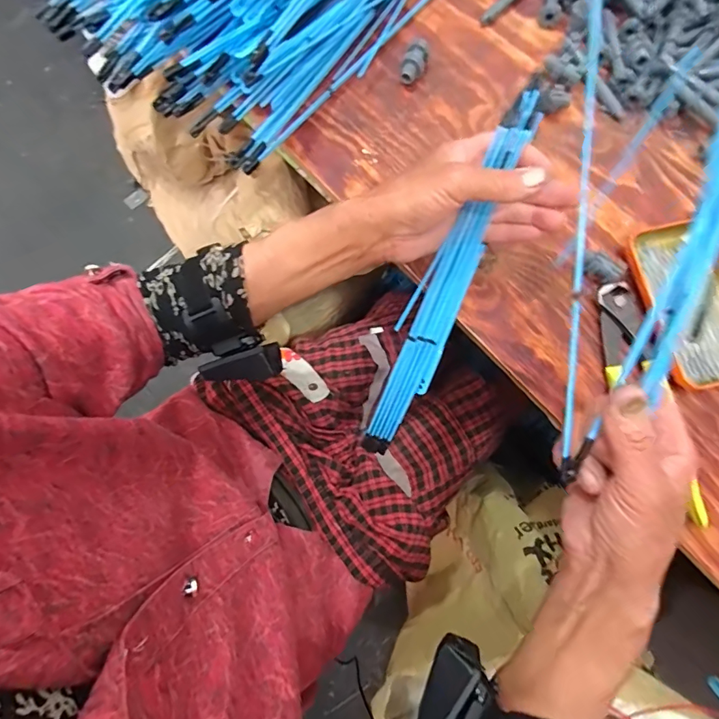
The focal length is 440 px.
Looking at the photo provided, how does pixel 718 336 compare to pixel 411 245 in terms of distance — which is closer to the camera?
pixel 411 245

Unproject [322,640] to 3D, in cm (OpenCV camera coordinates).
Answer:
(-4.2, 31.7, 49.7)

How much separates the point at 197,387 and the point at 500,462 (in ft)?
2.552

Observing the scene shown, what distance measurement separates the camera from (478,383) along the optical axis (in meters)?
0.638

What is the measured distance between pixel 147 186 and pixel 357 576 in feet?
3.973

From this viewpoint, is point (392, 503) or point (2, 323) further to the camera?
point (392, 503)

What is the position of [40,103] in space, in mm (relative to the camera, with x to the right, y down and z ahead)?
(-1104, -885, 1503)

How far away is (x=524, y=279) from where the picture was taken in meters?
0.406

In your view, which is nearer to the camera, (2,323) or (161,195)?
(2,323)

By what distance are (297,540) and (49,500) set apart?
0.895ft

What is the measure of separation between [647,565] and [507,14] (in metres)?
0.528

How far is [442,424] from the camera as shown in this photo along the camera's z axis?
1.930ft

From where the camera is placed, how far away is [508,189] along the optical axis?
0.975 feet

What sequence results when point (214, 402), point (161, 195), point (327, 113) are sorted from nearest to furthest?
point (327, 113) → point (214, 402) → point (161, 195)

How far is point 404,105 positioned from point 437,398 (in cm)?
37.2

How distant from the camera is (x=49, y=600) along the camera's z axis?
183 mm

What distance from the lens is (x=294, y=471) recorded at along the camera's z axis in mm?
507

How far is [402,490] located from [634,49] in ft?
1.729

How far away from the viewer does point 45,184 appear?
1.491m

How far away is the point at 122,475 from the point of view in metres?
0.287

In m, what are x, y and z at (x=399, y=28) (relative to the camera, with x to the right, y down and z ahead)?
(0.042, -0.351, 0.462)

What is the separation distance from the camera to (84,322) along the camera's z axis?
0.941ft

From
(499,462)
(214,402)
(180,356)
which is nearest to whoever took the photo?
(180,356)
